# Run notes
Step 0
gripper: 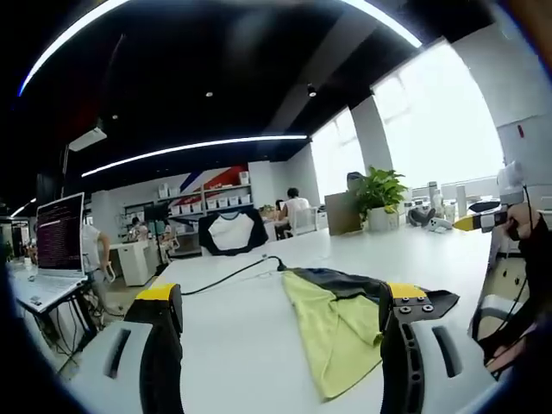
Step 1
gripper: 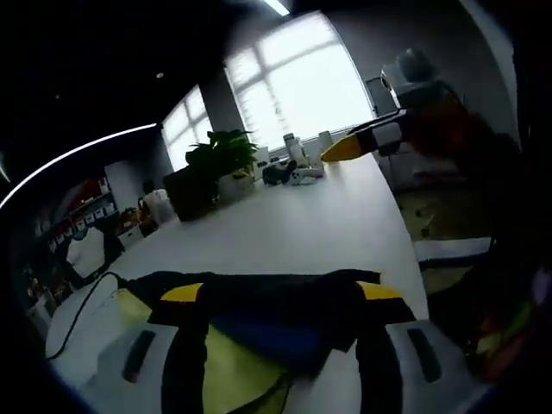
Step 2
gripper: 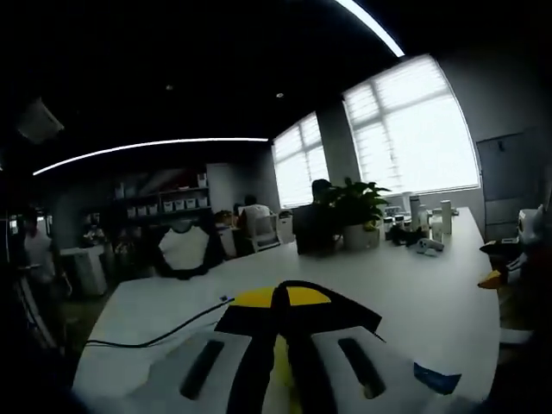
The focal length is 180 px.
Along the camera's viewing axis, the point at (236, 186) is 5.31 m out.
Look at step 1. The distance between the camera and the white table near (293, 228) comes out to 0.35 m.
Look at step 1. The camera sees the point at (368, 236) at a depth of 0.23 m.
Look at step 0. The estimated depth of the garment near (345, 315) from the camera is 0.28 m.
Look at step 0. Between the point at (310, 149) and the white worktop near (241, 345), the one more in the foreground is the white worktop near (241, 345).
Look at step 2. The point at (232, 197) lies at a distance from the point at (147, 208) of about 2.51 m.
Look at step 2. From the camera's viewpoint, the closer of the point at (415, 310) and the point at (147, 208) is the point at (415, 310).
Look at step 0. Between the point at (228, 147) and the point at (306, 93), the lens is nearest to the point at (306, 93).
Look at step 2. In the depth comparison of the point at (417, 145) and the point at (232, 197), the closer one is the point at (417, 145).
